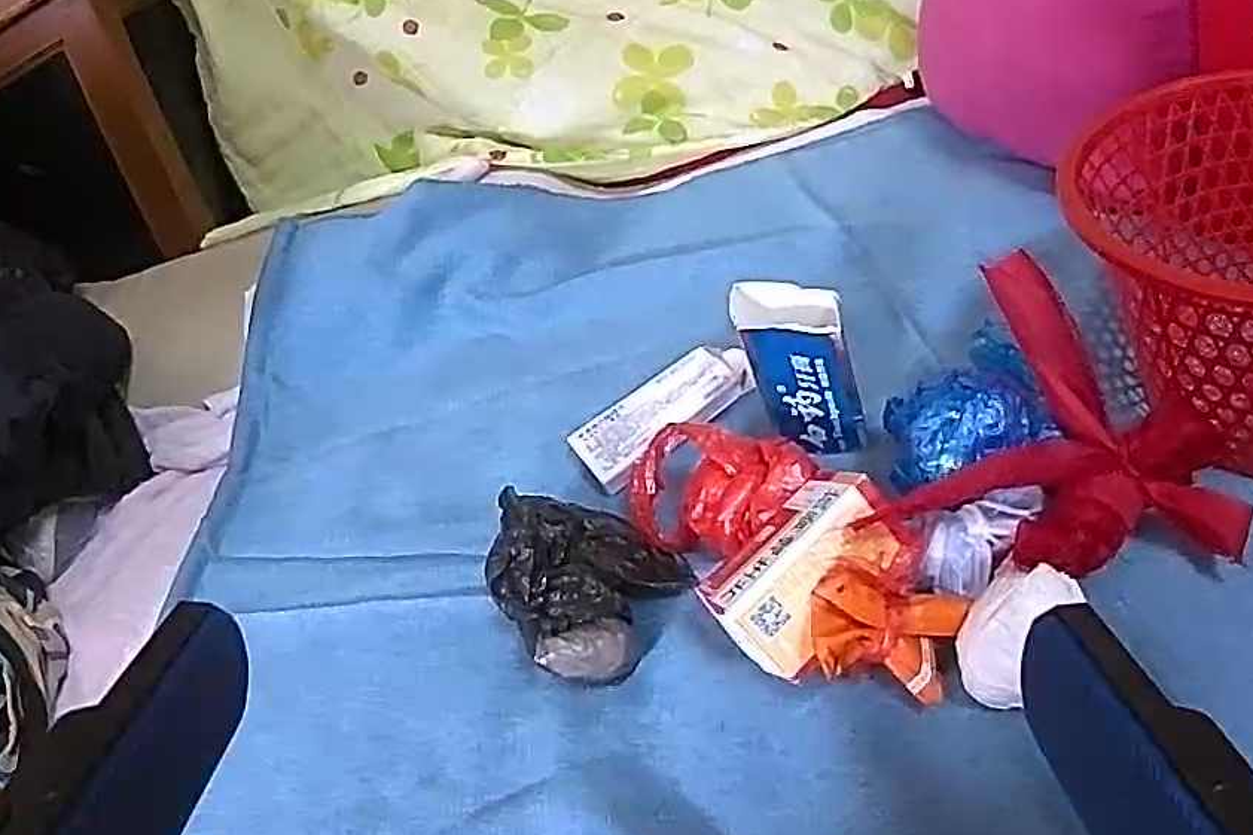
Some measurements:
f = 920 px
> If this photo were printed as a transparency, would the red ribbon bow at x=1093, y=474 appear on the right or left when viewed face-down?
left
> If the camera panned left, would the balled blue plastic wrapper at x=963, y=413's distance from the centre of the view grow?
yes
